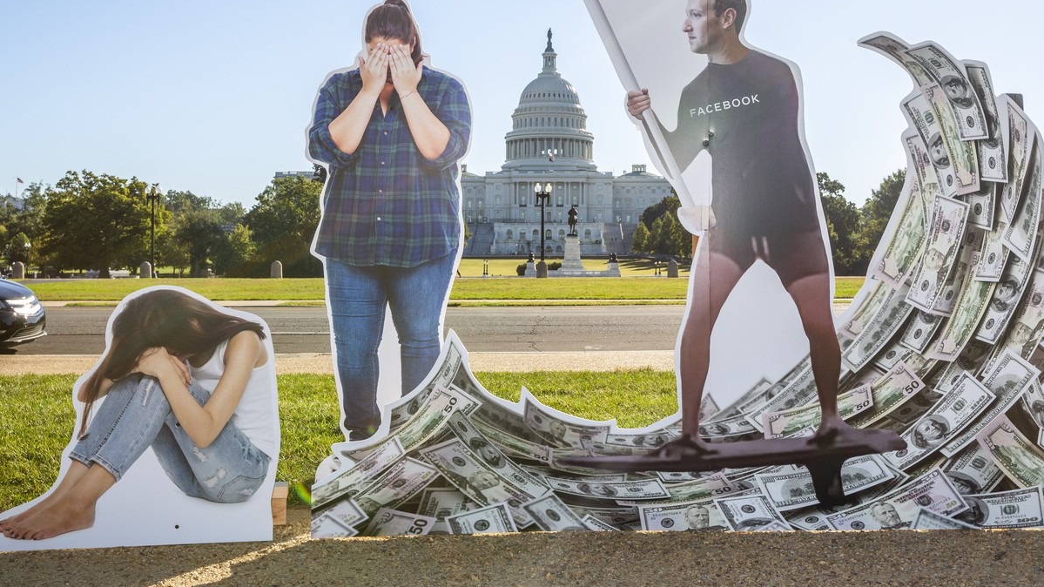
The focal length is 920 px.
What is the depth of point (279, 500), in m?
5.238
